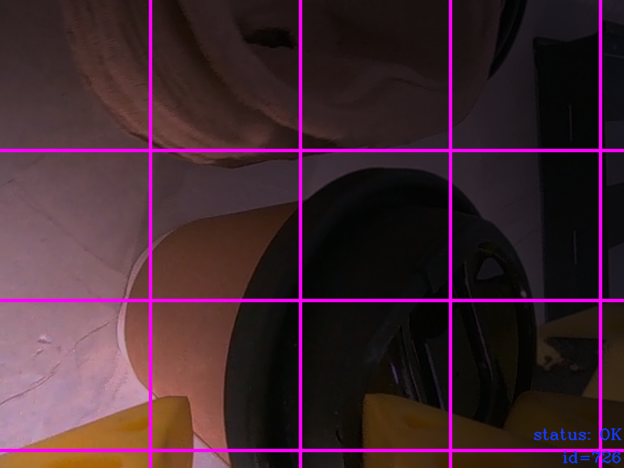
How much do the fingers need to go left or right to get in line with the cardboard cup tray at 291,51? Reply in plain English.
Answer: Approximately 0.5 cm to the right.
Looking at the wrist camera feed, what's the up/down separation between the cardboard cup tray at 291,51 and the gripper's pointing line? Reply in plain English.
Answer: You need 5.4 cm up.
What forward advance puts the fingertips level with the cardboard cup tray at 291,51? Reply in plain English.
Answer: Approx. 6.6 cm.
